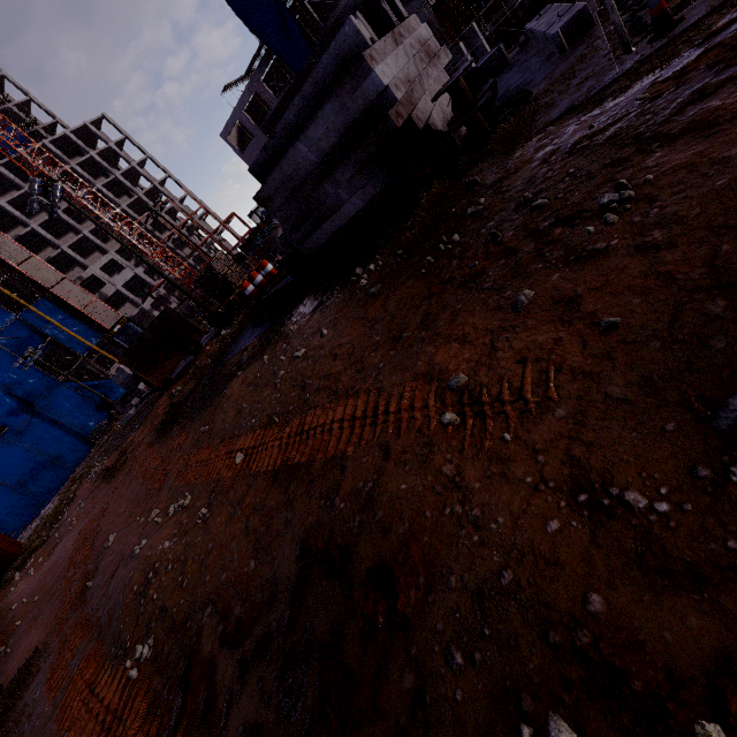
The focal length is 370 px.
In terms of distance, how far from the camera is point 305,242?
8914 mm

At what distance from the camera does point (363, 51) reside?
6.38 meters

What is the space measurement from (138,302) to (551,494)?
217 feet

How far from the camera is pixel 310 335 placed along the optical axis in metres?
6.69

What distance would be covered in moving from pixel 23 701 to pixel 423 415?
6.91 meters

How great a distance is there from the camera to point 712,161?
242cm

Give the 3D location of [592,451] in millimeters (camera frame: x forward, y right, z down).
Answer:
(1792, 1089, 406)

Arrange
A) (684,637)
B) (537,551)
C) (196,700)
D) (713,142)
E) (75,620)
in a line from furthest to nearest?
(75,620)
(196,700)
(713,142)
(537,551)
(684,637)

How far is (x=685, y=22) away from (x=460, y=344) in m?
4.43

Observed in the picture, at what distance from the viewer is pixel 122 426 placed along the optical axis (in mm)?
30062

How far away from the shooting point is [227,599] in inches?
127

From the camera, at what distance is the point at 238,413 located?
646 cm

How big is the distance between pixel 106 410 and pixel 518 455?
5827 centimetres

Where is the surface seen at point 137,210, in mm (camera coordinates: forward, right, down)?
(64375, -40335, -27661)

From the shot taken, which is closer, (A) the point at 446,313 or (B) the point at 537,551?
(B) the point at 537,551

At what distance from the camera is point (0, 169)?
162ft

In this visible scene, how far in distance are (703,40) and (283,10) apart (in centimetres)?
3827

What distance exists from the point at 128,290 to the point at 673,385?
235 ft

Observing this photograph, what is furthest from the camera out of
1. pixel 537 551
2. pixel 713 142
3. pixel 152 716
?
pixel 152 716

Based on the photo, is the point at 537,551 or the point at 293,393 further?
the point at 293,393

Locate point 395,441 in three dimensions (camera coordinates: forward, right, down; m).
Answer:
(2.79, 0.21, 0.55)

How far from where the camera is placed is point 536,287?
292 centimetres

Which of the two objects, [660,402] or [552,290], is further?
[552,290]
